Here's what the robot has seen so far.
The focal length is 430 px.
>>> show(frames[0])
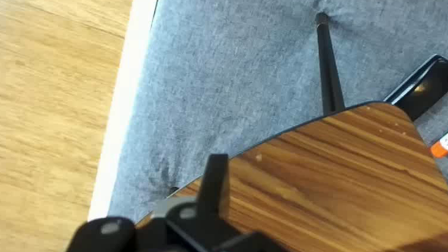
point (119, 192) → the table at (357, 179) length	0.661 m.
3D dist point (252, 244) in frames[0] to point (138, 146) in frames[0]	0.755 m.
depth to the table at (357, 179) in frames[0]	0.283 m.
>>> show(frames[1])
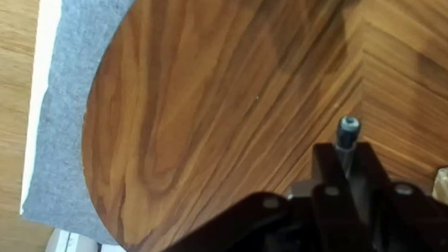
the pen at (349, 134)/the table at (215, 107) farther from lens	The table.
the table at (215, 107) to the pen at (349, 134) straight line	0.064 m.
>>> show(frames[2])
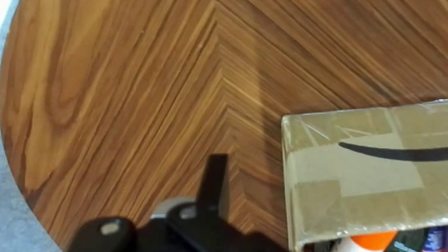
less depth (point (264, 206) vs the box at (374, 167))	The box at (374, 167).
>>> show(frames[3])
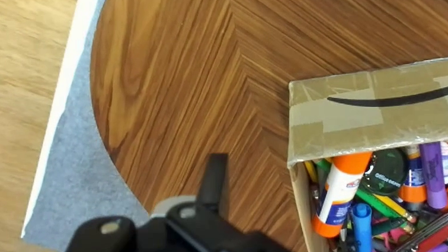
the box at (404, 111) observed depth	0.321 m.
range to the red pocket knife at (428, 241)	0.407 m.
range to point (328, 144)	0.318 m.
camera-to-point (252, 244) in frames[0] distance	0.095 m.
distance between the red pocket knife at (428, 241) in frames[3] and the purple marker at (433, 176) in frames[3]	0.082 m.
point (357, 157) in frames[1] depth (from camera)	0.149 m.
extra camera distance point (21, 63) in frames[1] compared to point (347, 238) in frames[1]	1.273 m.
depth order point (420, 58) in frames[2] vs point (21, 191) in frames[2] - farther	Point (21, 191) in frames[2].
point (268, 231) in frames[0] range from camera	0.304 m.
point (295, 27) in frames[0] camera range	0.747 m.
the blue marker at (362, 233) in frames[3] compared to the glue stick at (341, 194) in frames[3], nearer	The glue stick.
